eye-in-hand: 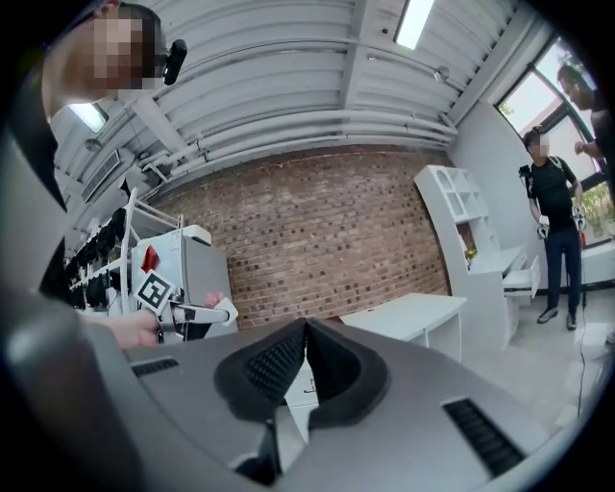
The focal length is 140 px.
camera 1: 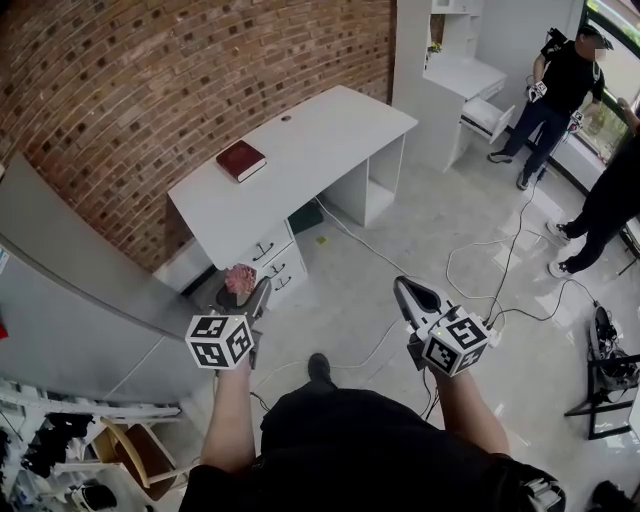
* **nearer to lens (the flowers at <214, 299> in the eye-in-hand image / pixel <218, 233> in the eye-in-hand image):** flowers at <214, 299> in the eye-in-hand image
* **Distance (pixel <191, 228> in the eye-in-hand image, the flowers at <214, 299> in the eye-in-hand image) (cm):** 75
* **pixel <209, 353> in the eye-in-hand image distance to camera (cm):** 5
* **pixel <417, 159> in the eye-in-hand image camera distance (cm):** 157
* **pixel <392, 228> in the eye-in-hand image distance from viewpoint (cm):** 132
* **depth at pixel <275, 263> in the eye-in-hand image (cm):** 122
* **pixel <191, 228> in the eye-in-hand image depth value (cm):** 76
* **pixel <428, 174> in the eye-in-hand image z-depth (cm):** 118
